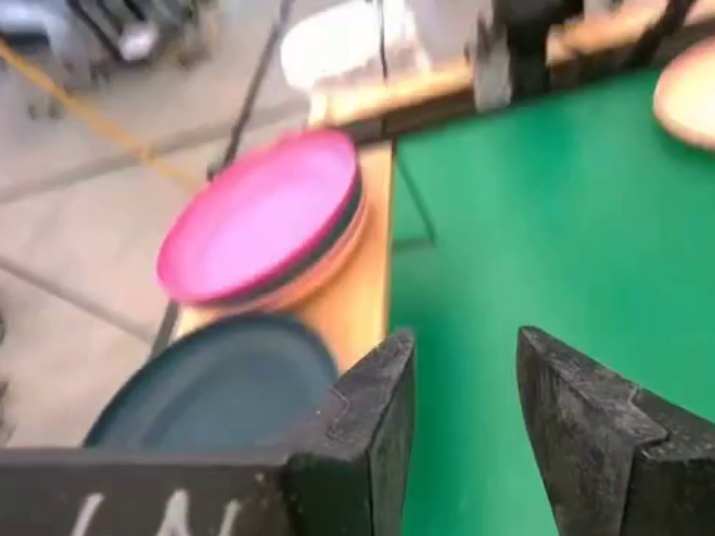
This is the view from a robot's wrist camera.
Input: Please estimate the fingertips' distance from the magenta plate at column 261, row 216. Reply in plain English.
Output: Around 0.364 metres, I'd say.
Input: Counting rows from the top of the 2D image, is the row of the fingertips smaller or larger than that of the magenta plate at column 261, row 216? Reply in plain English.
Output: The row number is larger for the fingertips.
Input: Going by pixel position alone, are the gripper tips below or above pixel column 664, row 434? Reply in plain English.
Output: In the image, the gripper tips are above pixel column 664, row 434.
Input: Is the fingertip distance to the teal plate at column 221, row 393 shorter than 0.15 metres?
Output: No.
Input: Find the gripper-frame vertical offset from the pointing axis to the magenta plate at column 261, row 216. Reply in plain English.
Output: Go 0.044 metres down.
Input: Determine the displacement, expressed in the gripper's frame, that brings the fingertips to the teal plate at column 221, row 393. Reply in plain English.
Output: Go 0.156 metres left, 0.143 metres down and 0.196 metres forward.
